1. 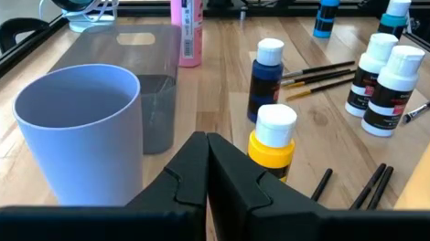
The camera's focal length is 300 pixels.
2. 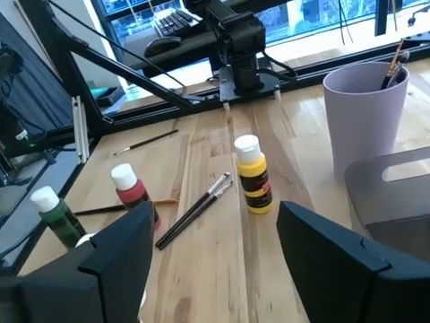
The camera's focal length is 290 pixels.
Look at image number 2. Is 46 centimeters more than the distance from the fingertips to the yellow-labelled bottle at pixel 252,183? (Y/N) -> Y
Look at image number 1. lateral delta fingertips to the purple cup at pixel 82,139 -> left: 6.3 centimeters
